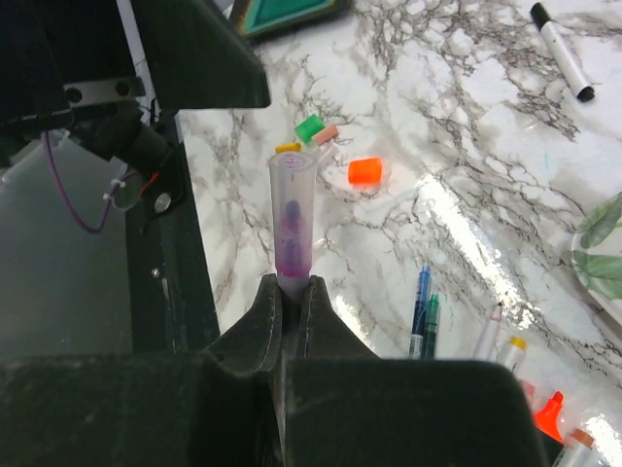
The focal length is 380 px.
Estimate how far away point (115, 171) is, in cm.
62.5
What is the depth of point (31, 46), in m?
0.134
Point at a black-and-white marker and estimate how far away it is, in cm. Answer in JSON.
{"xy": [563, 50], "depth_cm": 33.6}
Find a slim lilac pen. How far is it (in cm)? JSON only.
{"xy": [292, 224], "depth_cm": 11.2}
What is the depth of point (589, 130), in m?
0.310
